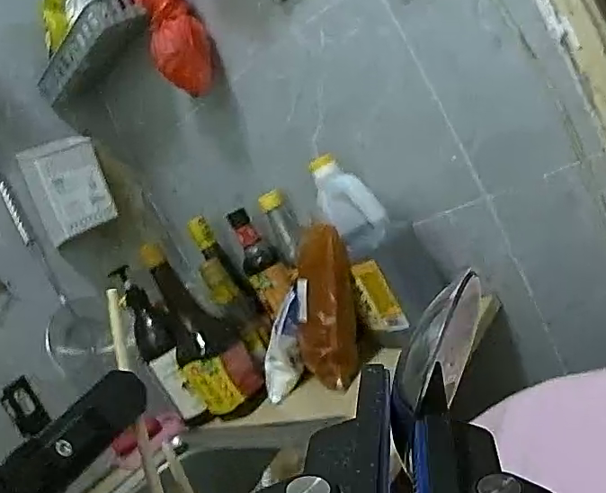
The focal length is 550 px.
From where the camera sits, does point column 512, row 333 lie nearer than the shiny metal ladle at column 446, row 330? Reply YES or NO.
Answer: NO
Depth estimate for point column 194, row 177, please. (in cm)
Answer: About 90.2 centimeters from the camera.
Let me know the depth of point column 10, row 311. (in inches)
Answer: About 29.9 inches from the camera.
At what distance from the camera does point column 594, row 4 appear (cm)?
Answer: Around 50.7 centimeters.
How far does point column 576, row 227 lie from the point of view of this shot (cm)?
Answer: That's 57.4 centimeters.
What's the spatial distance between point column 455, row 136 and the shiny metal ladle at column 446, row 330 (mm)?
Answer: 531 millimeters or so.
